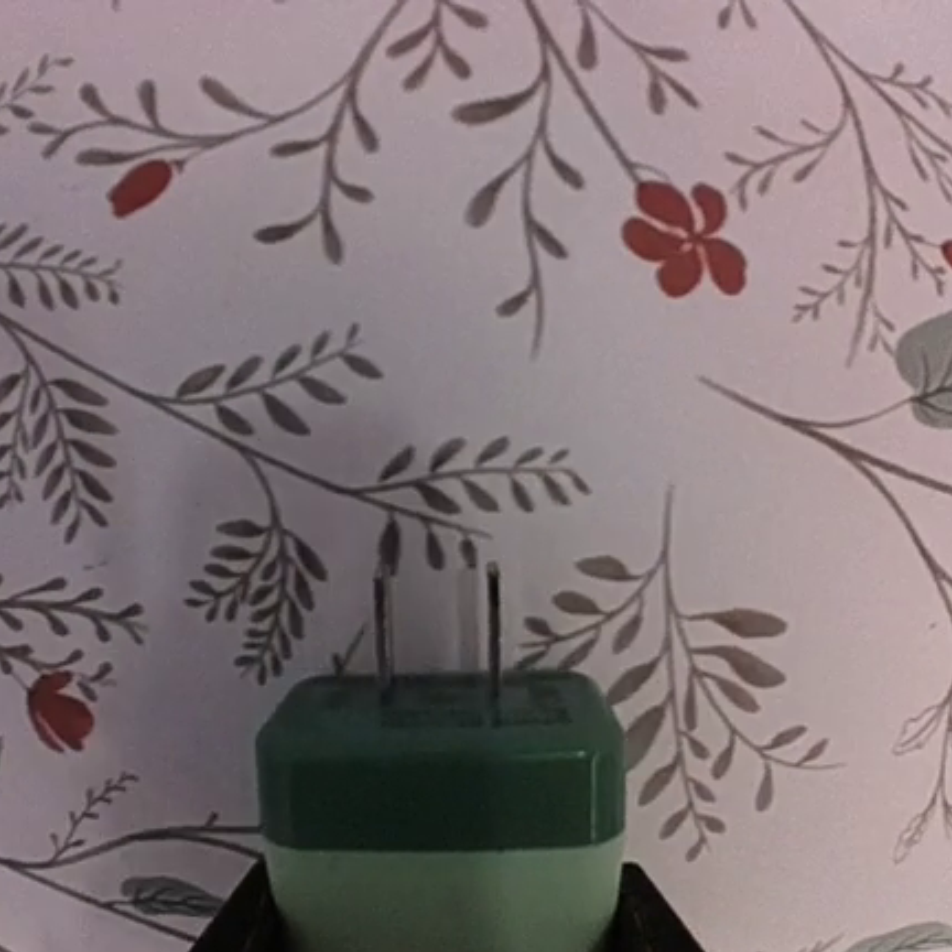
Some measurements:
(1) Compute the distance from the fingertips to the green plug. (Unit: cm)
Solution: Approximately 2.9 centimeters.
